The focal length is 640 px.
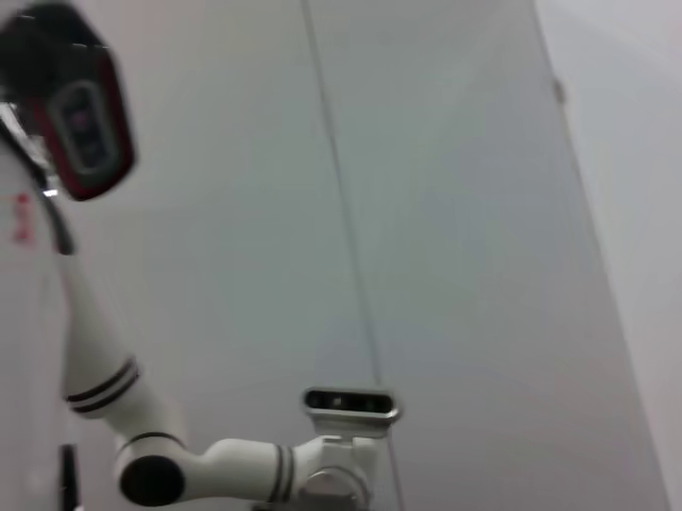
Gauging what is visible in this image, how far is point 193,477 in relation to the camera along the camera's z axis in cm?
56.4

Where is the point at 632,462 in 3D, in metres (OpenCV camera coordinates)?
(0.401, 0.290, 0.920)

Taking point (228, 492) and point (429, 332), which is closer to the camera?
point (228, 492)

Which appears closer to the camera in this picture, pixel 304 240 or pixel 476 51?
pixel 304 240

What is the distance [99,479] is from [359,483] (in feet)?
1.16

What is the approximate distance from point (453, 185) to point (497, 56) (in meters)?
0.25

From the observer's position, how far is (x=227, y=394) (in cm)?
81.4

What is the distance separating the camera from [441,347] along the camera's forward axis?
0.90m

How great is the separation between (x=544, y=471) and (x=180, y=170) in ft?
2.10

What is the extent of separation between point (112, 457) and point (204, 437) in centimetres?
10.5

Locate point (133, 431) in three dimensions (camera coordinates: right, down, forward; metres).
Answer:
(-0.185, 0.151, 0.561)

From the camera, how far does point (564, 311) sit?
95.7 centimetres

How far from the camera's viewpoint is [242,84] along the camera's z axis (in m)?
0.94

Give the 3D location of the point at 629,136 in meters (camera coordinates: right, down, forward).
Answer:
(0.417, -0.179, 0.967)

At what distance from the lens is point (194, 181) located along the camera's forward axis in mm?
880

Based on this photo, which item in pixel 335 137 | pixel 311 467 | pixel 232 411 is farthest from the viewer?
pixel 335 137

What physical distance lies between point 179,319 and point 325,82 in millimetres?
412

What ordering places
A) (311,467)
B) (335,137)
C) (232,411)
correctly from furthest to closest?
1. (335,137)
2. (232,411)
3. (311,467)

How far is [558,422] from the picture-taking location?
908 millimetres

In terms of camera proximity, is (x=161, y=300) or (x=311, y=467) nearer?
(x=311, y=467)

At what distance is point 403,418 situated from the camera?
2.813 ft

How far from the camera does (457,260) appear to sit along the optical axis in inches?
36.93

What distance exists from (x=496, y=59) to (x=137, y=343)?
2.308 ft
